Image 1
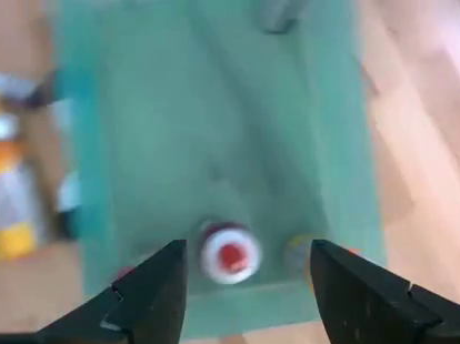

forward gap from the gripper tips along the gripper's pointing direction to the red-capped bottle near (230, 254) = 2.6 inches
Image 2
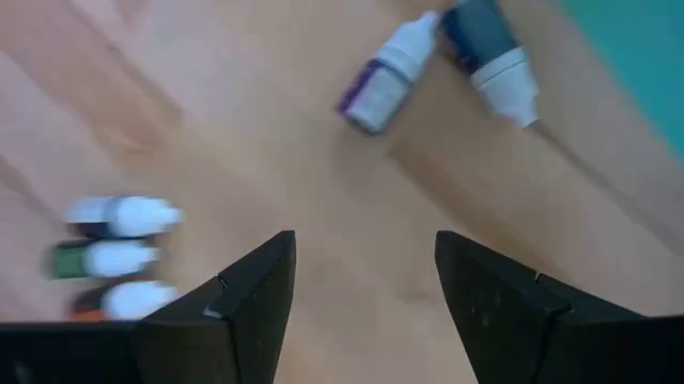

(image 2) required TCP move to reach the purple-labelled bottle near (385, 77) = Right: 0.2 inches, up: 2.0 inches, forward: 1.3 inches
